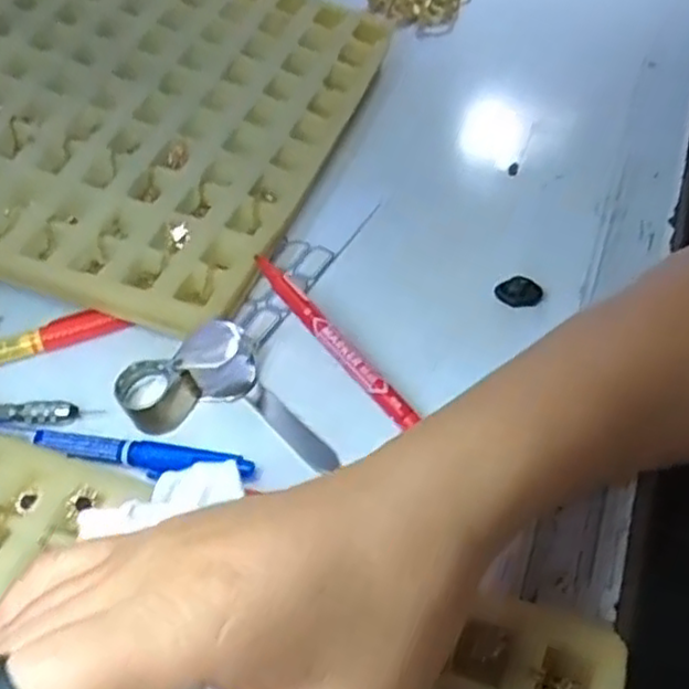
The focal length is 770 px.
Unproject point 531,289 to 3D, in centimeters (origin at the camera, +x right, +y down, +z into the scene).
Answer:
(8.3, -2.4, 34.6)

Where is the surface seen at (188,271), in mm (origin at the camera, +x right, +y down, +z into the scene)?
(-72, -33, 352)

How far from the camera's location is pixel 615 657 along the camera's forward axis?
22.8 centimetres

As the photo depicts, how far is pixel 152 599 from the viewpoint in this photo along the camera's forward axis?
6.01 inches

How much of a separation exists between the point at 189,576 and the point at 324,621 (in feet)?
0.097

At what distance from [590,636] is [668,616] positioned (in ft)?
2.751

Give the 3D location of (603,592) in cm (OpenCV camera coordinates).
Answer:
(8.7, 8.4, 25.8)

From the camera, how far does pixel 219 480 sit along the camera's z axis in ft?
0.766

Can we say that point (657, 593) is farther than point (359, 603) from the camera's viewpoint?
Yes

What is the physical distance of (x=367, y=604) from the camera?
6.39 inches

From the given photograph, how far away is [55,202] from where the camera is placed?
371 millimetres

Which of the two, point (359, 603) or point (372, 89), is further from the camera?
point (372, 89)

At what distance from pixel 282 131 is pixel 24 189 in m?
0.135

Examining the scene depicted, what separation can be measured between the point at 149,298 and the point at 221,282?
35mm

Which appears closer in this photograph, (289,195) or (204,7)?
(289,195)

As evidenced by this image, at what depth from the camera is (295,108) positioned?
17.02 inches

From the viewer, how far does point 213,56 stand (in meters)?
0.444

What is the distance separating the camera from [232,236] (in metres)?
0.364

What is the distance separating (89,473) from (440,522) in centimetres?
16.2

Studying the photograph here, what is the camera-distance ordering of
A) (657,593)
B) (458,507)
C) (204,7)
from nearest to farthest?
1. (458,507)
2. (204,7)
3. (657,593)

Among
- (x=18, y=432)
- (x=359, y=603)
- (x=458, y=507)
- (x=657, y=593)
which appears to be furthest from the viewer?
(x=657, y=593)

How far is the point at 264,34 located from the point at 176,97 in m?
0.082

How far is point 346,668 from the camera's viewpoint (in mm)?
158
